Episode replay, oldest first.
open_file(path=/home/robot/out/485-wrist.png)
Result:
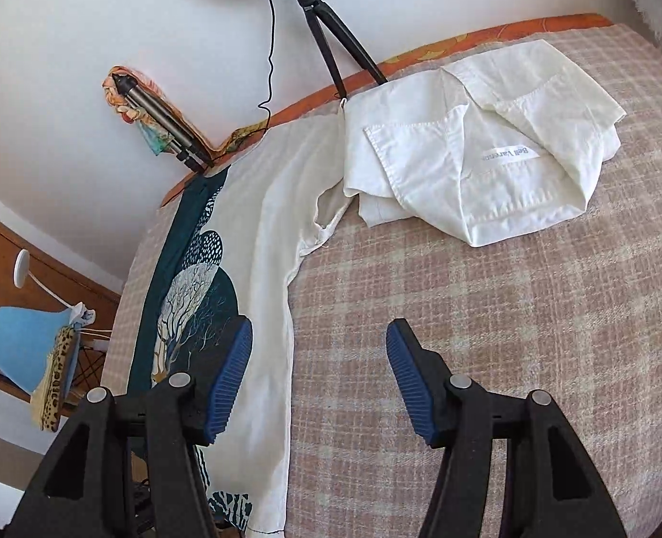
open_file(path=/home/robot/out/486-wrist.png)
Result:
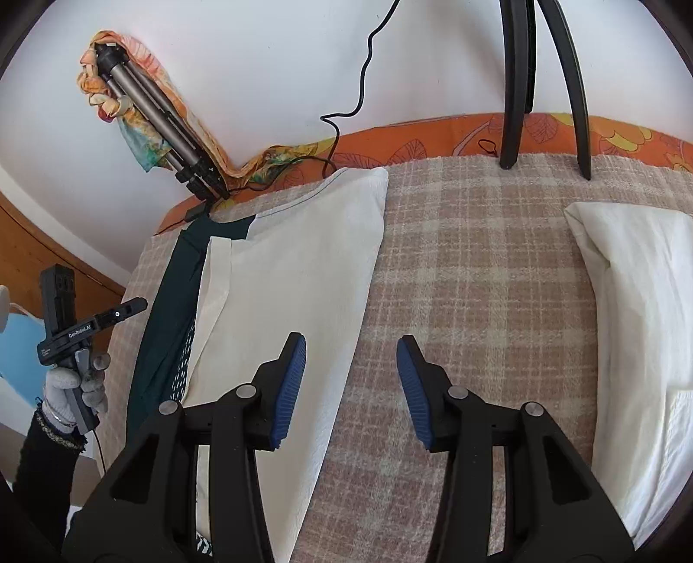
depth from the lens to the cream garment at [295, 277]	22.1 cm
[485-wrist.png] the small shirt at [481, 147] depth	19.6 cm
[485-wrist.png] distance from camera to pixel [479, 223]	19.3 cm
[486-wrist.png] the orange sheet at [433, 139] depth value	24.1 cm
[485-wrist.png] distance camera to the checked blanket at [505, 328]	16.9 cm
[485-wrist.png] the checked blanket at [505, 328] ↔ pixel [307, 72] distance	50.7 cm
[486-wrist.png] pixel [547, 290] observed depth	13.3 cm
